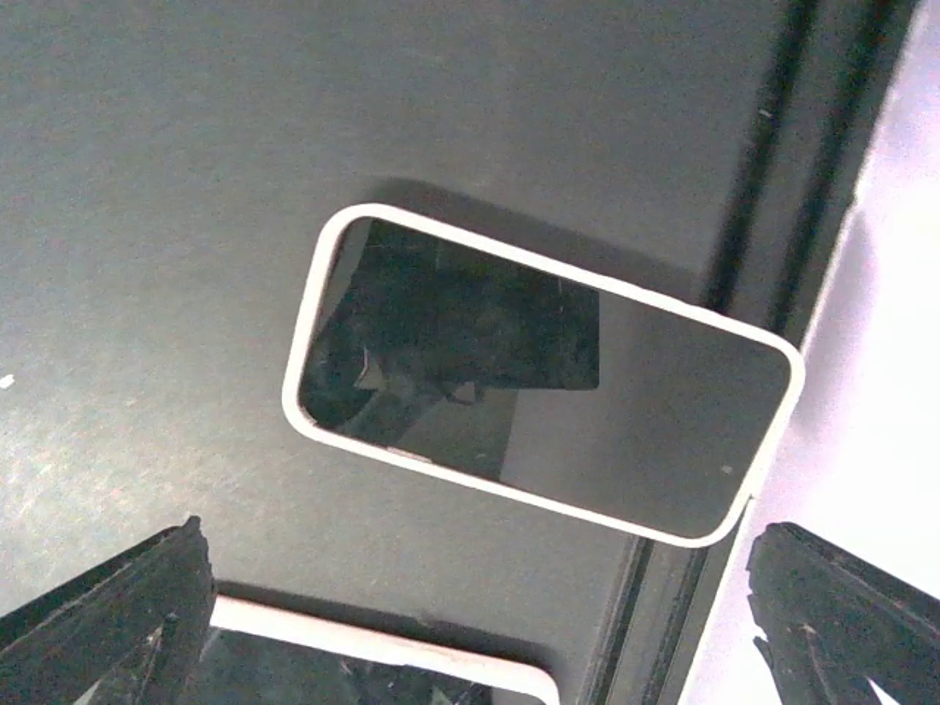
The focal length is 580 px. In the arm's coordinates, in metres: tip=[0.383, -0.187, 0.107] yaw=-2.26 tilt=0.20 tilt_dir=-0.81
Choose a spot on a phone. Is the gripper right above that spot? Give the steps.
Phone: pixel (464, 359)
Going straight down, the gripper lands at: (472, 389)
Error right in the image ~ -0.003 m
Error up in the image ~ 0.009 m
Image right, in the arm's axes = (cos(yaw), sin(yaw)) = (cos(-2.26), sin(-2.26)) = (-0.636, -0.772)
Image up, in the arm's axes = (-sin(yaw), cos(yaw)) = (0.772, -0.636)
Move = error right * image right + error up * image up = -0.003 * (-0.636, -0.772) + 0.009 * (0.772, -0.636) = (0.009, -0.003) m
Target = tip + move = (0.383, -0.187) + (0.009, -0.003) = (0.392, -0.190) m
Length of the move = sqrt(0.009**2 + (-0.003)**2) = 0.009 m
Lined up (within 0.02 m)? 0.009 < 0.02, so yes
